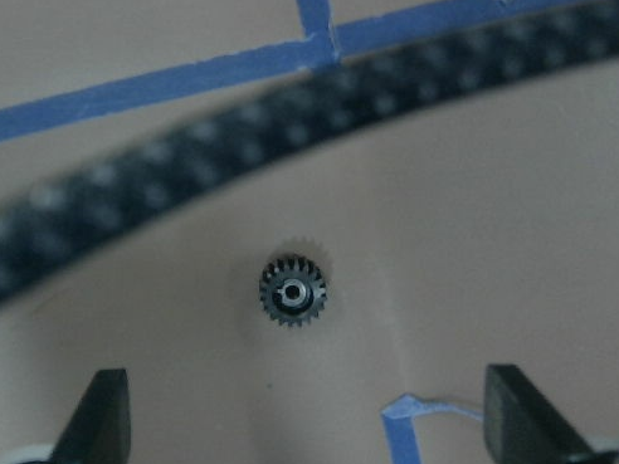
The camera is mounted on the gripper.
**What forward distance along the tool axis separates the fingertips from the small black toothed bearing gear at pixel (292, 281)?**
~31 millimeters

